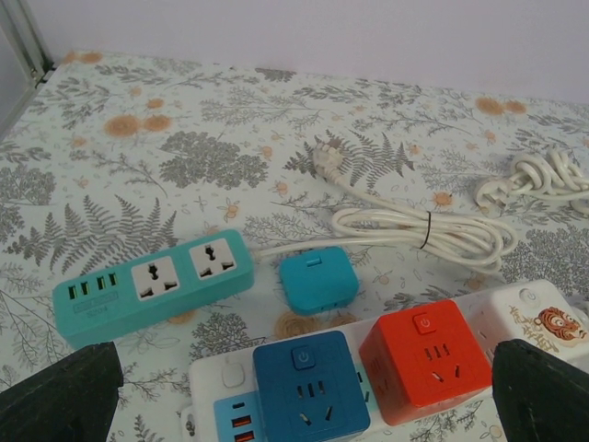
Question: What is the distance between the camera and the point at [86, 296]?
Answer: About 31.5 centimeters

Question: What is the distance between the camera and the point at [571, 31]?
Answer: About 50.1 centimeters

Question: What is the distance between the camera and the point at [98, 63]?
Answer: About 55.0 centimeters

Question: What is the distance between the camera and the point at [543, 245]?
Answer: About 42.0 centimeters

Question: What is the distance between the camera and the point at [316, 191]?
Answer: About 44.1 centimeters

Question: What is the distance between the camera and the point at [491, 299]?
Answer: About 27.8 centimeters

